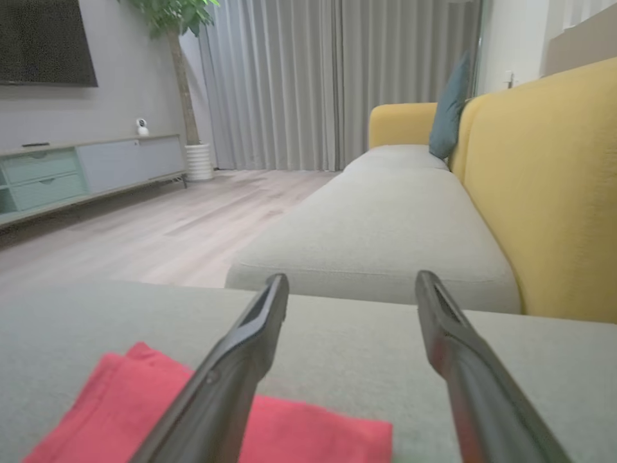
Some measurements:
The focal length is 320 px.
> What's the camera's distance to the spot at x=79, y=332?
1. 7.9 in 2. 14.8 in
2. 14.8 in
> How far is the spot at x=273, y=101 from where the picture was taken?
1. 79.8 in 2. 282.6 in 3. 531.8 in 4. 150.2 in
4. 150.2 in
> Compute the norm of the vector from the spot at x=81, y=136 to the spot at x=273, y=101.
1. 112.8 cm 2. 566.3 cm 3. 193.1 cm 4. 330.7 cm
3. 193.1 cm
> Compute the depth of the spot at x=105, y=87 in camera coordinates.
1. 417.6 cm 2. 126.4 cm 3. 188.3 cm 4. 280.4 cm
4. 280.4 cm
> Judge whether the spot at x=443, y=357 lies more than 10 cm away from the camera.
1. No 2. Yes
1. No
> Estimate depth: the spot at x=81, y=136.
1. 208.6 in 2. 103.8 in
2. 103.8 in
